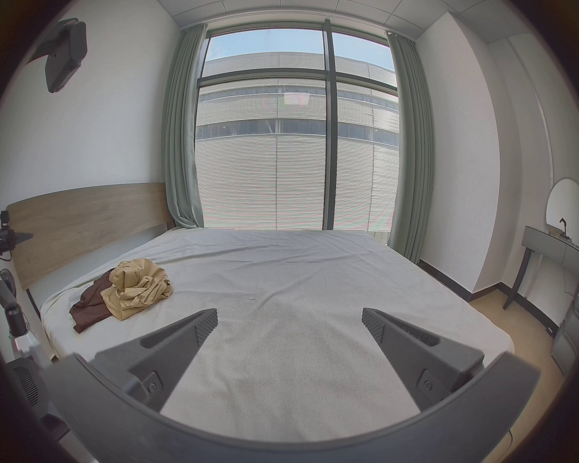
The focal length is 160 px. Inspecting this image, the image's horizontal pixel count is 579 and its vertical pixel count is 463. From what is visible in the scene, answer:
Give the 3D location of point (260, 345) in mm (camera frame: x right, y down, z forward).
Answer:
(-76, 297, 350)

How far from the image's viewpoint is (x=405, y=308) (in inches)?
17.20

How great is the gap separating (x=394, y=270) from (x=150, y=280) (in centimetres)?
113.0

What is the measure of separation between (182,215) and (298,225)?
1191mm

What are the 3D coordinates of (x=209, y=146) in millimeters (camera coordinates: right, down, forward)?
(-816, -870, 1365)

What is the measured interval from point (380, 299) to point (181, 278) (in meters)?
0.837

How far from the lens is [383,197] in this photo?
4.754 feet

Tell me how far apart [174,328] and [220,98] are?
6.514 feet

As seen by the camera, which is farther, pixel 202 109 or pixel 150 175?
pixel 202 109

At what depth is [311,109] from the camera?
1319 millimetres

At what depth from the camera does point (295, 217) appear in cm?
160.6

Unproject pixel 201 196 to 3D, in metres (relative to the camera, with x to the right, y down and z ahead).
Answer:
(-0.919, -0.365, 1.489)

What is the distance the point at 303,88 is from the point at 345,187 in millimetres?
1135

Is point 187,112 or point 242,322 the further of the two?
point 187,112

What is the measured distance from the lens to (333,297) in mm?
540

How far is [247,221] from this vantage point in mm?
1594

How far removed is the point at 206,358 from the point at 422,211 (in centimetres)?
197.0

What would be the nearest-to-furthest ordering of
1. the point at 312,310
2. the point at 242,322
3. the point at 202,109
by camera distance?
the point at 242,322 < the point at 312,310 < the point at 202,109

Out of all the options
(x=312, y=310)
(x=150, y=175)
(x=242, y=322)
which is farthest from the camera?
(x=150, y=175)

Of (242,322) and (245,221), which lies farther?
(245,221)

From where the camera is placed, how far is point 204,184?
1.458 meters

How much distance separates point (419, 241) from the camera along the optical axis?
55.28 inches

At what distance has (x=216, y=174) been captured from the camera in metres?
1.444
